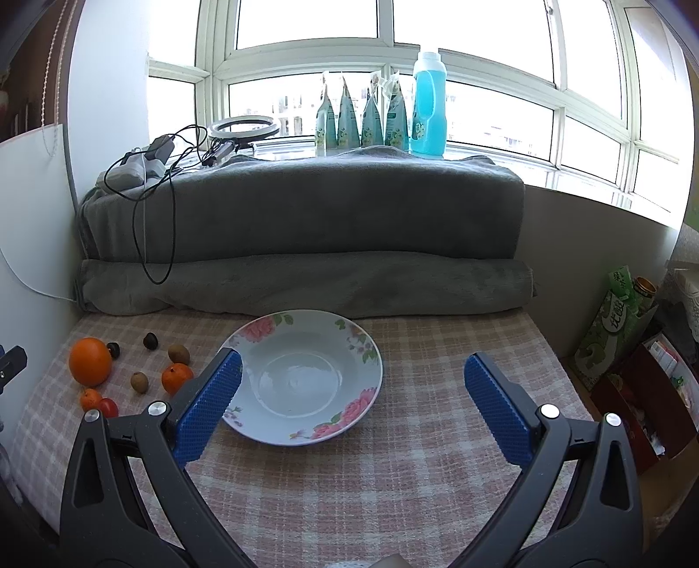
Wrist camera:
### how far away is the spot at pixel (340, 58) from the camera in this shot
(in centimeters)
78 centimeters.

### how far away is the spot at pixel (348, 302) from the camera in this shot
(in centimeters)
36 centimeters.

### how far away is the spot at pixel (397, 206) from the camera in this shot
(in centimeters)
35 centimeters.

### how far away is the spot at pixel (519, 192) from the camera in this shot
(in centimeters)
32 centimeters.

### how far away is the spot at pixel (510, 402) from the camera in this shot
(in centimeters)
7 centimeters.

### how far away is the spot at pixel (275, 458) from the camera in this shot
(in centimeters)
20 centimeters.

